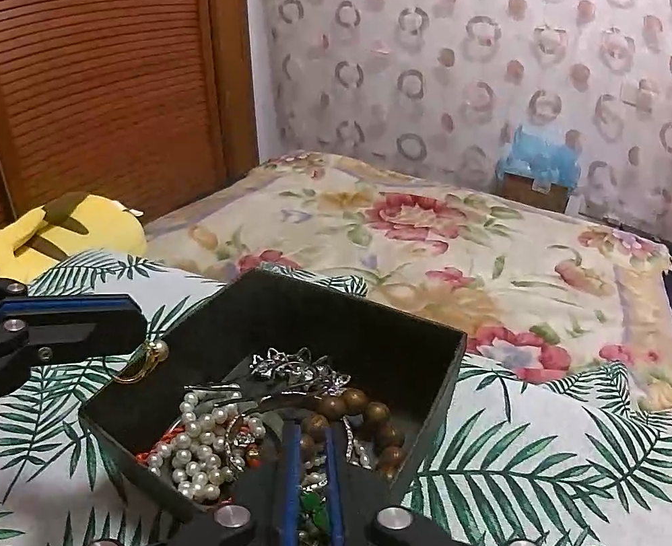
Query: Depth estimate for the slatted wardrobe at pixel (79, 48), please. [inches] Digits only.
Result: 28.9
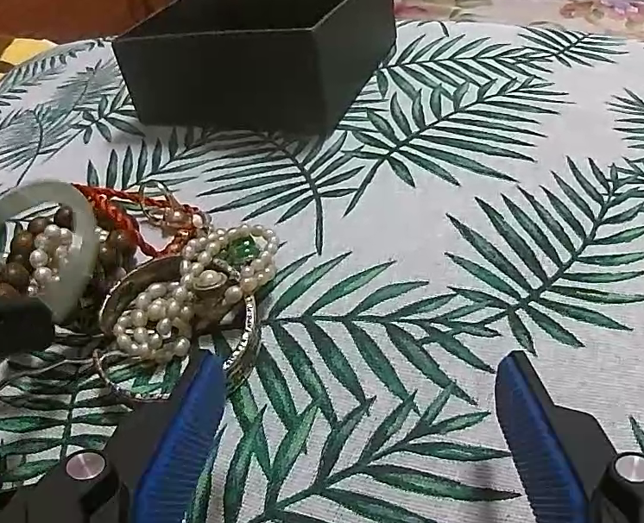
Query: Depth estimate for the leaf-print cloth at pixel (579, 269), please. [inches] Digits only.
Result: 6.7
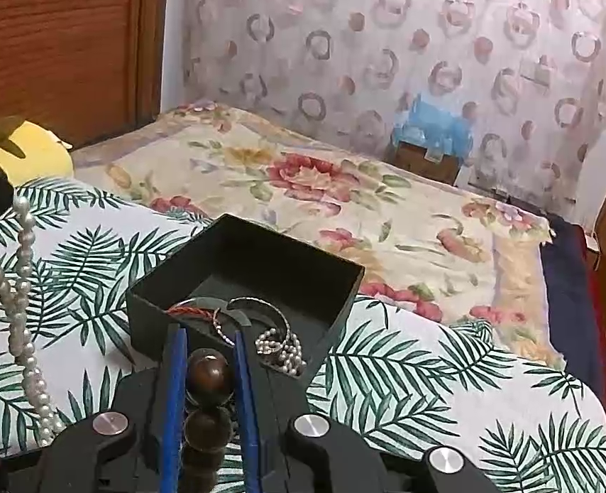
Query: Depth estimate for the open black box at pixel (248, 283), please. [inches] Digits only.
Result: 14.7
